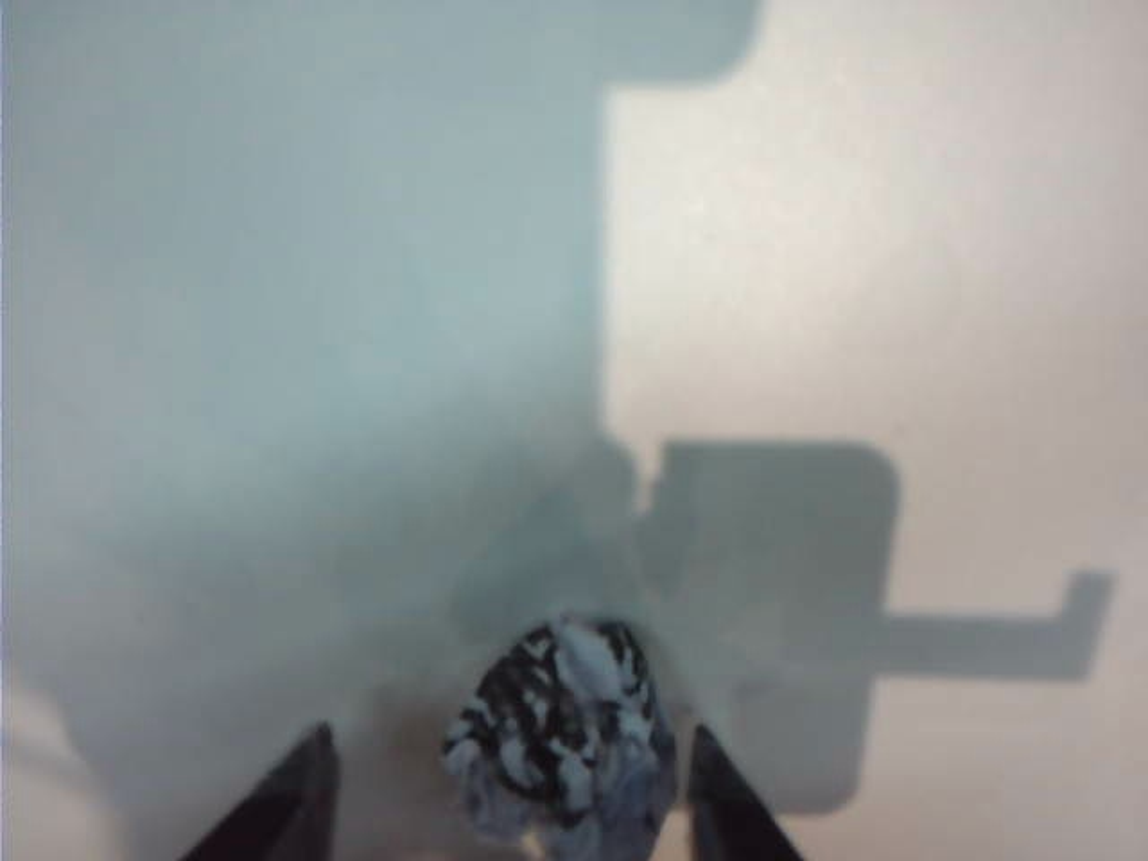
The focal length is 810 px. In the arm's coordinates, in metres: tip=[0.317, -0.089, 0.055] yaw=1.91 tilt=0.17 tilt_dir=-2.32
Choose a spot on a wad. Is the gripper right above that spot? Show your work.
Wad: pixel (565, 727)
Going straight down, the gripper lands at: (520, 714)
Error right in the image ≈ 0.005 m
Error up in the image ≈ -0.001 m
Image right, in the arm's axes = (cos(yaw), sin(yaw)) = (cos(1.91), sin(1.91)) = (-0.333, 0.943)
Image up, in the arm's axes = (-sin(yaw), cos(yaw)) = (-0.943, -0.333)
Move = error right × image right + error up × image up = 0.005 × (-0.333, 0.943) + (-0.001) × (-0.943, -0.333) = (-0.001, 0.005) m
Goal = tip + move = (0.317, -0.089) + (-0.001, 0.005) = (0.316, -0.084) m
Length of the move = √((-0.001)² + 0.005²) = 0.005 m
Lined up (within 0.02 m)? 0.005 < 0.02, so yes
